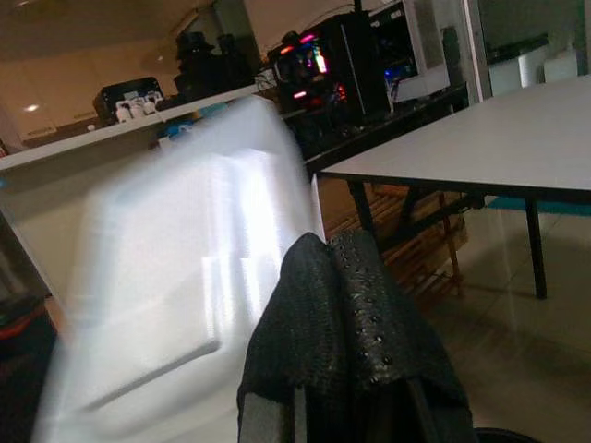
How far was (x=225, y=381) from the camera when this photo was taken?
0.099 m

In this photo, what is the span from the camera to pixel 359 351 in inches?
2.26

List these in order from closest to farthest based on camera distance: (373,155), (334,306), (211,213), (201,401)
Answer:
1. (334,306)
2. (201,401)
3. (211,213)
4. (373,155)

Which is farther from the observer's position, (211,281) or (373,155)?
(373,155)

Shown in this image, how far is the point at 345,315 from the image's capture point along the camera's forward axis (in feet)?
0.207

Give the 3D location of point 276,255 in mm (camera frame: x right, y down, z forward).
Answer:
(-7, 11, 113)

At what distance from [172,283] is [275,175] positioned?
0.051m

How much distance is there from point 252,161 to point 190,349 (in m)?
0.071

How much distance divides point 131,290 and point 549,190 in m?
0.507

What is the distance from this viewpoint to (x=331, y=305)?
6.4 cm

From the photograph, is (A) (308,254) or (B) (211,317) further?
(B) (211,317)

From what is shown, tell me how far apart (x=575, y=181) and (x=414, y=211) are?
0.496 meters

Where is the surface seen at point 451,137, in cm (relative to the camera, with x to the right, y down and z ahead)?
(33.7, -18.2, 83.4)

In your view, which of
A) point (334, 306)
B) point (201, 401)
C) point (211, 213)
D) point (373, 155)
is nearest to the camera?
point (334, 306)

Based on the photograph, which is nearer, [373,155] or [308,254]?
[308,254]

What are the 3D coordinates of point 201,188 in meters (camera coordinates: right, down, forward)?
(-0.037, -0.012, 0.143)

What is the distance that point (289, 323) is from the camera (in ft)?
0.204

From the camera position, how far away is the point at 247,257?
11.6 centimetres

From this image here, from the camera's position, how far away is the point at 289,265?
0.076 m

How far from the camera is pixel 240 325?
0.335 feet

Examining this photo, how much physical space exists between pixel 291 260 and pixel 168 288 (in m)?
0.062

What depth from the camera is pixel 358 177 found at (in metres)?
0.827

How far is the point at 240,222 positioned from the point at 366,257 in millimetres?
61
